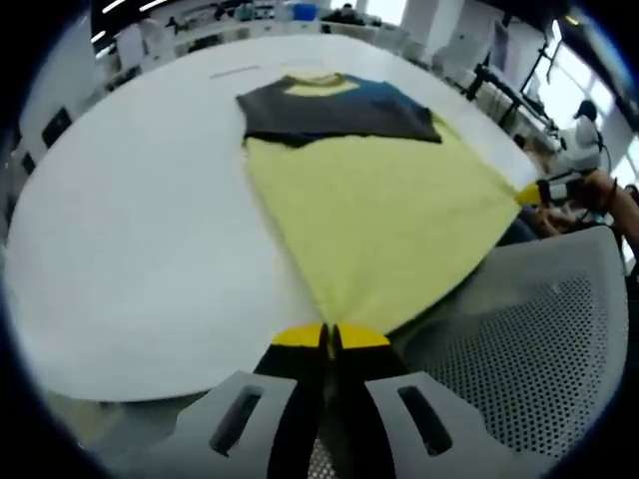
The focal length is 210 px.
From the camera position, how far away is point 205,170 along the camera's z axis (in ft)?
0.659

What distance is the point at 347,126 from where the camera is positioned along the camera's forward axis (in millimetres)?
259

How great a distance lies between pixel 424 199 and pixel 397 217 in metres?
0.046

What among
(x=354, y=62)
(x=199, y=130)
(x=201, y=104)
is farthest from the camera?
(x=354, y=62)

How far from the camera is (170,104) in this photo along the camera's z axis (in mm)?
281

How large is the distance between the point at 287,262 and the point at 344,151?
0.467 feet

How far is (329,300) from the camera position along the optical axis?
135 mm

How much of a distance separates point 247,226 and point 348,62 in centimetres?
56.9

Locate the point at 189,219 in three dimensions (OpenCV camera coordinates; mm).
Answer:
(-130, -14, 170)

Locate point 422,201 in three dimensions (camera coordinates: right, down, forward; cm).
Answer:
(9.7, -3.4, 19.9)

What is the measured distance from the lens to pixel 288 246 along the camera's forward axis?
0.168 metres

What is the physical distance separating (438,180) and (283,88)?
296 mm

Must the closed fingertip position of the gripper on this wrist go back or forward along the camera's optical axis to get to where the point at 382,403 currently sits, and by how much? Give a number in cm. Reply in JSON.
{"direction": "back", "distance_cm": 7.5}

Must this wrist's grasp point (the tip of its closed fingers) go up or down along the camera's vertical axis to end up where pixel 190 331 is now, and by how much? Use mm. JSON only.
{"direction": "down", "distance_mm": 24}

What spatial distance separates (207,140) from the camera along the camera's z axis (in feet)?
0.741

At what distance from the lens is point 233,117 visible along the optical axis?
255 mm

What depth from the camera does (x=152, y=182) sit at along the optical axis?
18.6 centimetres

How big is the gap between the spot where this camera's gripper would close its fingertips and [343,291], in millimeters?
24

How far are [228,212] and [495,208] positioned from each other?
1.036ft

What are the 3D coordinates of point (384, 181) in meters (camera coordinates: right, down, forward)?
(0.059, -0.054, 0.206)

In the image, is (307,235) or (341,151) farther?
(341,151)

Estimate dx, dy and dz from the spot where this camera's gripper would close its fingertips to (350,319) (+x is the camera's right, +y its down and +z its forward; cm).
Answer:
(1.8, 0.5, 0.4)

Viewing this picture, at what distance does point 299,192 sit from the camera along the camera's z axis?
18.9 centimetres

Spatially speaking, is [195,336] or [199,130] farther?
[199,130]

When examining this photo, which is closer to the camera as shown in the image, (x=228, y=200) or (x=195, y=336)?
(x=195, y=336)

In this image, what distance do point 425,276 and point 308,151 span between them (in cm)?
17.4

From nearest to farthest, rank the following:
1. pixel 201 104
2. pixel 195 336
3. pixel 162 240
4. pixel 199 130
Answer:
pixel 195 336 < pixel 162 240 < pixel 199 130 < pixel 201 104
